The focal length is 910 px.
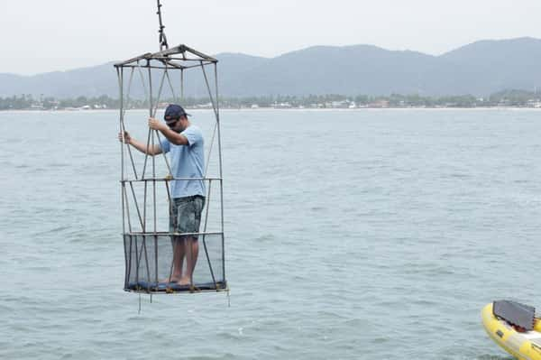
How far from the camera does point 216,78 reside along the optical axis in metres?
10.6

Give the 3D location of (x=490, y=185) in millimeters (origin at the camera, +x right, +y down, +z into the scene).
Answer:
(11530, 284, 47562)

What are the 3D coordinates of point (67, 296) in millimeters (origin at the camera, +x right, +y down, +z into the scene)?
(-4809, 2751, 21422)

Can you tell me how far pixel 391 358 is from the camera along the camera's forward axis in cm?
1708

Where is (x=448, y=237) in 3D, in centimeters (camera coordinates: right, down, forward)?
(590, 191, 3002)

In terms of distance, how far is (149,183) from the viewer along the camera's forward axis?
54.1 m

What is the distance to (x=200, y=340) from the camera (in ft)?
59.4

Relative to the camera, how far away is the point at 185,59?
1024 centimetres

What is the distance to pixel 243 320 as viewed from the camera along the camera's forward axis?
63.9 feet

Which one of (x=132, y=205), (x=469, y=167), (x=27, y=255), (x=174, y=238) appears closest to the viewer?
(x=174, y=238)

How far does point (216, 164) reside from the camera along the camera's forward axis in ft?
221

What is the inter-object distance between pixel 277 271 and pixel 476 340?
795 centimetres

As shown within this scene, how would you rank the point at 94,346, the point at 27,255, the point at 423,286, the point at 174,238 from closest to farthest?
the point at 174,238 < the point at 94,346 < the point at 423,286 < the point at 27,255

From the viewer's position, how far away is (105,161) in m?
67.8

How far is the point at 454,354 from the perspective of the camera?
56.3ft

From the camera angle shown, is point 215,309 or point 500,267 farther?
point 500,267

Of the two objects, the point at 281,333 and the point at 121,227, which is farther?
the point at 121,227

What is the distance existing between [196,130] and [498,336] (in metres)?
7.98

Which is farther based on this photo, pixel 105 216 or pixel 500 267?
pixel 105 216

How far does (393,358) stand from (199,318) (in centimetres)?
460

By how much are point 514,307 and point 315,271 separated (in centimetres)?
868

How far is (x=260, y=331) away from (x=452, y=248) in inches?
429

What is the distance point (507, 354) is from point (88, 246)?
15.7 m
